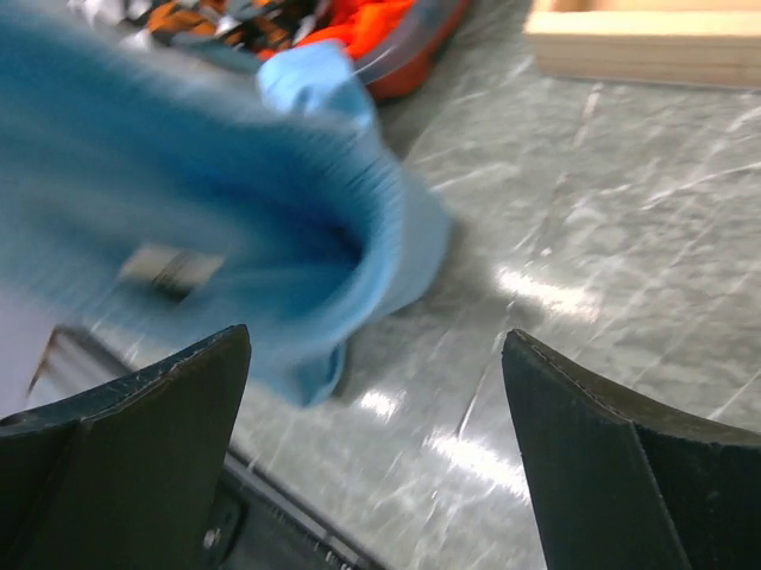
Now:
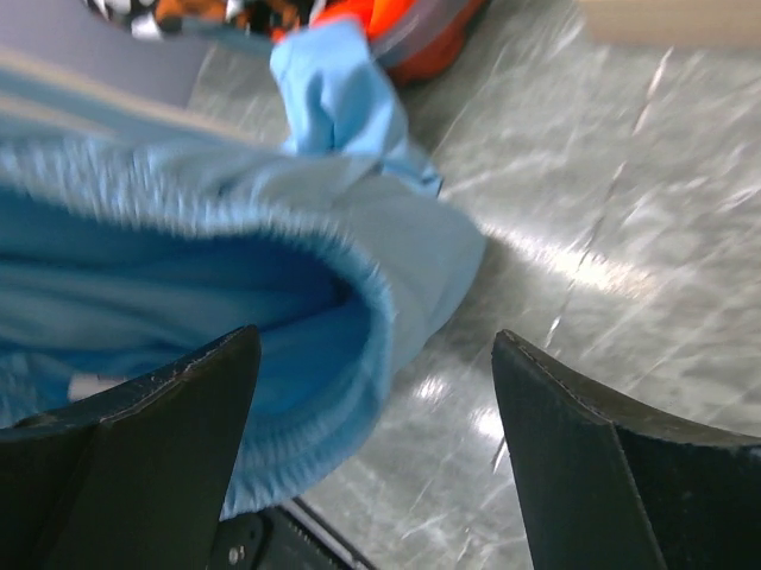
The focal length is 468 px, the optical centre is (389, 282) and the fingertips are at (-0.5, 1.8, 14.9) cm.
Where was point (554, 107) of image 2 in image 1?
[508, 125]
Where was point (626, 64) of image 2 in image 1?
[566, 92]
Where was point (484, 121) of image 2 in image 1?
[449, 135]
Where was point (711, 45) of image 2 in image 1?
[632, 80]
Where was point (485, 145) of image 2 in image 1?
[449, 155]
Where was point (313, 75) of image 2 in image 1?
[301, 87]
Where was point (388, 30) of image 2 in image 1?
[367, 52]
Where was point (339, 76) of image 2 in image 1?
[325, 89]
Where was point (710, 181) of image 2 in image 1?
[633, 186]
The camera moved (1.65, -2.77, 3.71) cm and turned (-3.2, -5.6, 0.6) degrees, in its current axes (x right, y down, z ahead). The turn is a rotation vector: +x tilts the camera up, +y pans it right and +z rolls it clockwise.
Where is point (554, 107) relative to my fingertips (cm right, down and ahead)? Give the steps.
Same point in image 1: (508, 125)
Lens distortion: small
Without the rotation = (508, 125) rotated by (3.2, 5.6, -0.6) degrees = (559, 88)
Shift in y = 88 - 107 = -19 px
Pixels from centre = 88 - 282 = -194 px
Depth = (focal length * move down - pixels from centre * move ahead) / shift = (468 * (-2.77) - (-194) * 3.71) / (-19) = (-1296.36 - (-719.74)) / (-19) = -576.62 / (-19) = 30.3 cm
Right of the camera = (x - centre x) * depth / focal length = (554 - 389) * 30.3 / 468 = 10.7 cm
Down from the camera = (y - centre y) * depth / focal length = (107 - 282) * 30.3 / 468 = -11.3 cm
From the fingertips = (right, down, depth) - fingertips = (10.7, -11.3, 30.3) - (-0.5, 1.8, 14.9) = (11.2, -13.1, 15.4) cm
Between the fingers? no
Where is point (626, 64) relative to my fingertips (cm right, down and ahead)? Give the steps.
Same point in image 1: (566, 92)
Lens distortion: small
Without the rotation = (566, 92) rotated by (3.2, 5.6, -0.6) degrees = (624, 49)
Shift in y = 49 - 64 = -15 px
Pixels from centre = 49 - 282 = -233 px
Depth = (focal length * move down - pixels from centre * move ahead) / shift = (468 * (-2.77) - (-233) * 3.71) / (-15) = (-1296.36 - (-864.43)) / (-15) = -431.93 / (-15) = 28.8 cm
Right of the camera: about 14.7 cm
Down from the camera: about -13.7 cm
From the fingertips = (right, down, depth) - fingertips = (14.7, -13.7, 28.8) - (-0.5, 1.8, 14.9) = (15.2, -15.5, 13.9) cm
Between the fingers? no
